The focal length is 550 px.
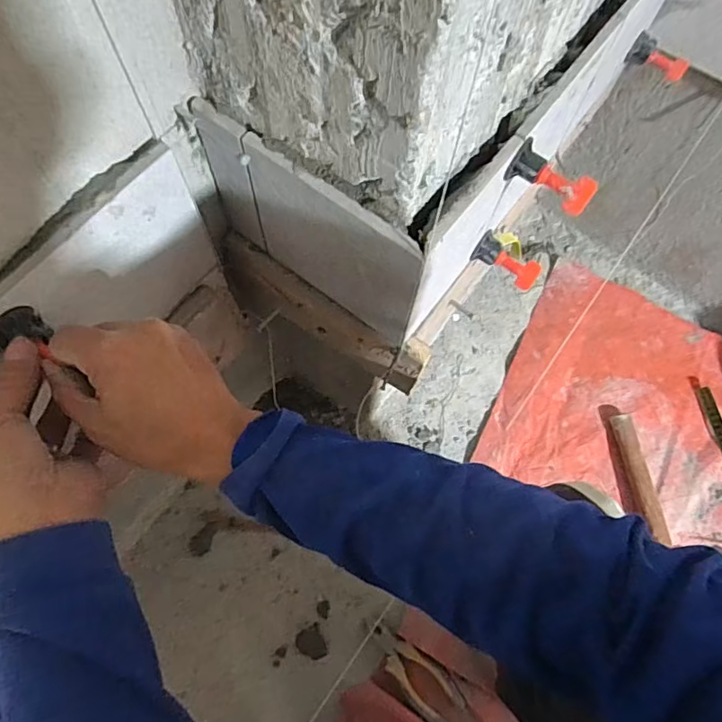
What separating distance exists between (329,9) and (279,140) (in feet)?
0.378

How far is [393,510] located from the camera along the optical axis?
0.284 meters

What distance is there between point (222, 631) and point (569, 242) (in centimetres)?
82.5

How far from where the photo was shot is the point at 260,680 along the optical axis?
0.724 meters

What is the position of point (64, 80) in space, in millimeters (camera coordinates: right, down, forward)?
(-160, -152, 295)

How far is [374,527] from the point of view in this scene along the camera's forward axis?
0.935 feet

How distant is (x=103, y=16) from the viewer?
28.9 cm

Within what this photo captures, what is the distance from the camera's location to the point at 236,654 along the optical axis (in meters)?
0.736

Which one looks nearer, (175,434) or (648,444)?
(175,434)

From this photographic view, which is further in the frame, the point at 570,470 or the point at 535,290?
the point at 535,290

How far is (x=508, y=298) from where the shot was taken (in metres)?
0.908

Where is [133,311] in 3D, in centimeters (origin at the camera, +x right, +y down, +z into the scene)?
(-18.7, -4.1, 44.7)

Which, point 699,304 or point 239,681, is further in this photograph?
point 699,304

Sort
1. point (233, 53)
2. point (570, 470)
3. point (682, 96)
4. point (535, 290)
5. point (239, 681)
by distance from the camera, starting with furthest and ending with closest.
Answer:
1. point (535, 290)
2. point (570, 470)
3. point (239, 681)
4. point (682, 96)
5. point (233, 53)

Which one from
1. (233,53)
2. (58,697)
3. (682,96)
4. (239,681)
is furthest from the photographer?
(239,681)

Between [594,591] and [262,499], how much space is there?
0.559 feet

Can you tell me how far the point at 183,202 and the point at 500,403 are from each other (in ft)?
1.969

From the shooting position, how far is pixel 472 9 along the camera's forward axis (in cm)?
23.6

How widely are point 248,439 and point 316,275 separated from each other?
203 mm

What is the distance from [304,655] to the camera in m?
0.737

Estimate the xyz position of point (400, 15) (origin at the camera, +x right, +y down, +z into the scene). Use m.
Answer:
(0.016, -0.144, 0.227)

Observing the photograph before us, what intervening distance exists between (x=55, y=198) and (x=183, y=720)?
0.302m

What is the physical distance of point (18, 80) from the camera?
0.274m
